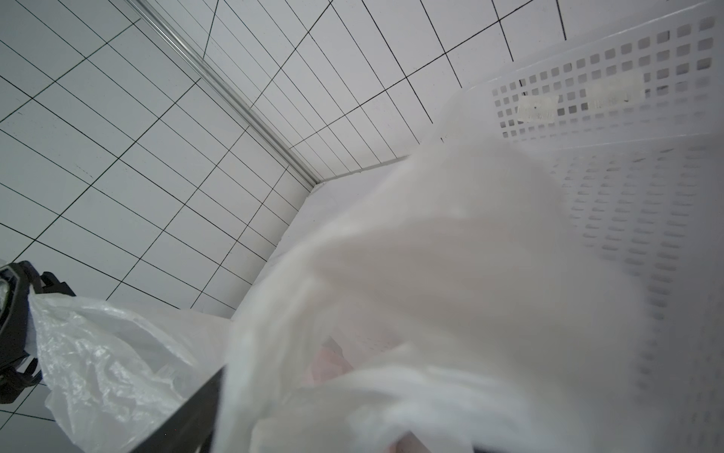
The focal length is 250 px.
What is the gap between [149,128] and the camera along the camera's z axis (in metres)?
0.648

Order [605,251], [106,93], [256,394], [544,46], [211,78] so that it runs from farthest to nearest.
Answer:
[211,78] > [106,93] > [544,46] > [605,251] > [256,394]

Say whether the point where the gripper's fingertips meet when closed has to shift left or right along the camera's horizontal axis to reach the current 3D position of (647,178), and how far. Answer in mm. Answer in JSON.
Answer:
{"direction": "right", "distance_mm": 276}

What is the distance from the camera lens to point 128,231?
2.030 feet

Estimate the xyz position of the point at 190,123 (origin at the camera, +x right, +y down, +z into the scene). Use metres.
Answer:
(-0.447, -0.266, 0.704)

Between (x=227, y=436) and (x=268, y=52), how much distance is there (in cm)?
66.8

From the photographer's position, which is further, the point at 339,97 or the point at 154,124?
the point at 154,124

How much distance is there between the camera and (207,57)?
69.3 centimetres

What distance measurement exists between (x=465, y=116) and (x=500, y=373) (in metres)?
0.292

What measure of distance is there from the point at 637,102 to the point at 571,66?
63 millimetres

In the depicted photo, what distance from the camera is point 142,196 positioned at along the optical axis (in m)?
0.636

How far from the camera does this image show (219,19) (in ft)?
1.855

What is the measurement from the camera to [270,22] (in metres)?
0.507

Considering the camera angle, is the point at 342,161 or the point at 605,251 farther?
the point at 342,161

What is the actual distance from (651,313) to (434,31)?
1.272 ft

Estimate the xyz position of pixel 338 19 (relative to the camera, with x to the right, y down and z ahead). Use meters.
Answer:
(-0.022, -0.330, 0.432)

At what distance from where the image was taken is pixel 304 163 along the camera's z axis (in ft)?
2.879

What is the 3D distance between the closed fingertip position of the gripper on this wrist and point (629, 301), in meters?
0.238

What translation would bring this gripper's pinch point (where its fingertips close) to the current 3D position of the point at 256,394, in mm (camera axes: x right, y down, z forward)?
(-32, 1, -11)

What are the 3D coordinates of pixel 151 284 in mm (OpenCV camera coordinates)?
(-510, 139, 644)

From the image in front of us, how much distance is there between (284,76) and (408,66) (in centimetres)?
32.1

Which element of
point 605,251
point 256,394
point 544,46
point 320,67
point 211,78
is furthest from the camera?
point 211,78

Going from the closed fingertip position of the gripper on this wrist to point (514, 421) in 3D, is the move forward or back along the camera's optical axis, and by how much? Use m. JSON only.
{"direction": "back", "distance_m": 0.031}

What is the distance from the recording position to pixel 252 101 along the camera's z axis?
2.436 ft

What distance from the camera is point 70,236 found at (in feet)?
1.832

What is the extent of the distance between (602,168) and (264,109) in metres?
0.759

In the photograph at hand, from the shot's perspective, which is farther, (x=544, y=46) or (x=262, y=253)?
(x=262, y=253)
